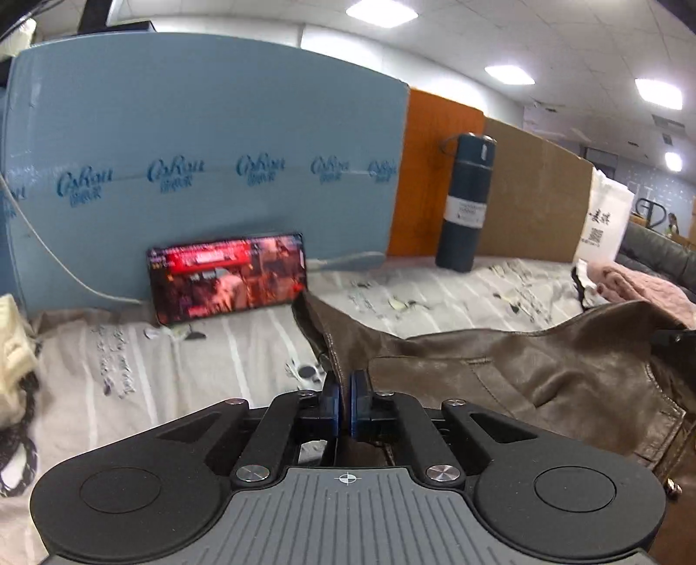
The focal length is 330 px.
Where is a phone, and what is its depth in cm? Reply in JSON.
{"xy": [196, 281], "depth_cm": 28.1}
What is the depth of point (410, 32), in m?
2.930
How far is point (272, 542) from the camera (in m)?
0.041
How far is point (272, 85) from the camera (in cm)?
26.8
